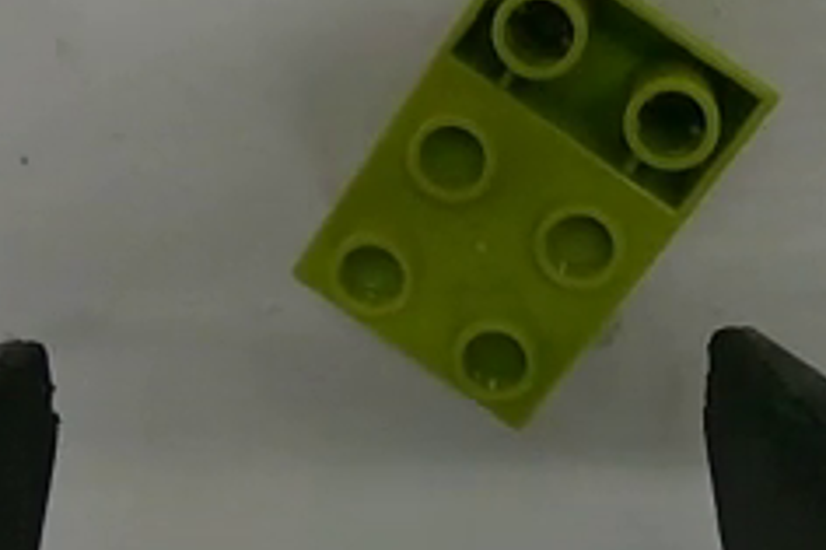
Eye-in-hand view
From end to end, how long is the green brick at (572, 124)?
A. 7.3 cm
B. 11.6 cm
C. 4.6 cm
C.
Give me the width of the green brick at (572, 124), please.
A. 8.4 cm
B. 3.0 cm
C. 5.0 cm
D. 1.8 cm
B.
Along the viewing direction, how far away is the green brick at (572, 124)?
A. 6.8 cm
B. 14.6 cm
C. 3.2 cm
D. 1.5 cm
B.
